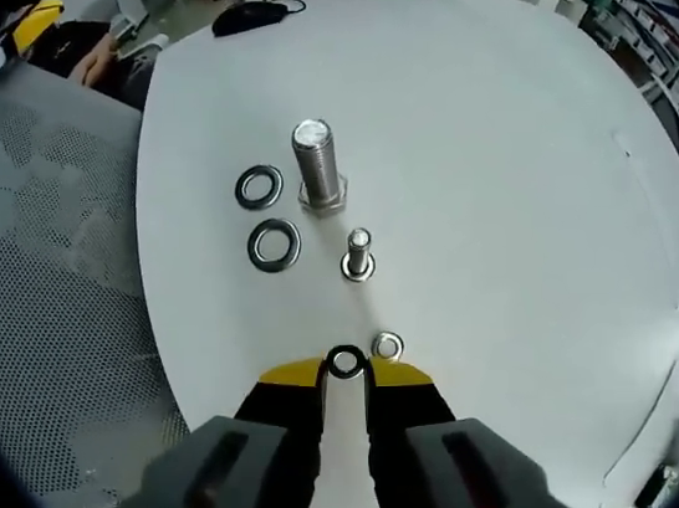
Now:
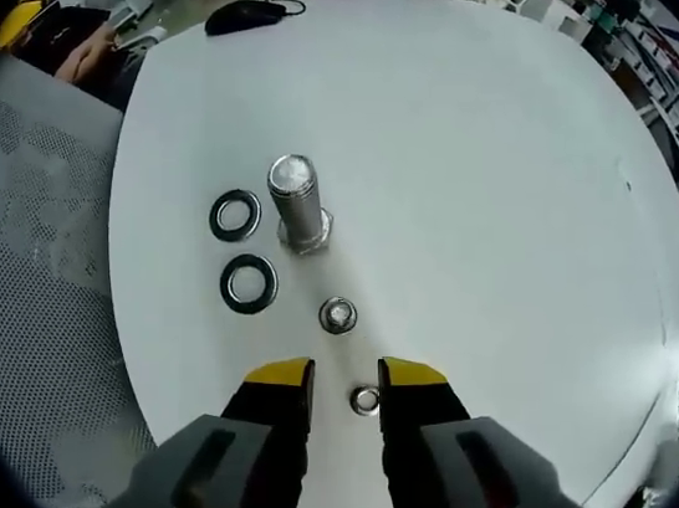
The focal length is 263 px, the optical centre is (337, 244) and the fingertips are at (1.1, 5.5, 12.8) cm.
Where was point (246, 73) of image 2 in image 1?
[257, 67]
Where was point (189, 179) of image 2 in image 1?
[211, 158]
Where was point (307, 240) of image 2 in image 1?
[327, 199]
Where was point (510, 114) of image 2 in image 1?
[505, 89]
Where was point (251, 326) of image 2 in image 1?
[278, 286]
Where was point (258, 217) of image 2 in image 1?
[279, 187]
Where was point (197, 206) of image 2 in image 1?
[221, 182]
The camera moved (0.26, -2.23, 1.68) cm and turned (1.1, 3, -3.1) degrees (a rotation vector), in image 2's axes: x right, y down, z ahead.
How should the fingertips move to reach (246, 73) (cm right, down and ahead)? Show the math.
Same point in image 1: (257, 67)
Lens distortion: too large to triangulate
Depth ≈ 20.6 cm
Right of the camera ≈ -8.9 cm
Down from the camera ≈ -16.8 cm
From the fingertips = (right, down, depth) - fingertips = (-8.9, -16.8, 20.6) - (1.1, 5.5, 12.8) = (-10.0, -22.3, 7.8) cm
Is that point where the fingertips would close? no
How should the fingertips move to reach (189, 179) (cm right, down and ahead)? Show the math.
Same point in image 1: (211, 158)
Lens distortion: too large to triangulate
Depth ≈ 16.9 cm
Right of the camera ≈ -11.0 cm
Down from the camera ≈ -4.9 cm
From the fingertips = (right, down, depth) - fingertips = (-11.0, -4.9, 16.9) - (1.1, 5.5, 12.8) = (-12.1, -10.4, 4.1) cm
Is that point where the fingertips would close? no
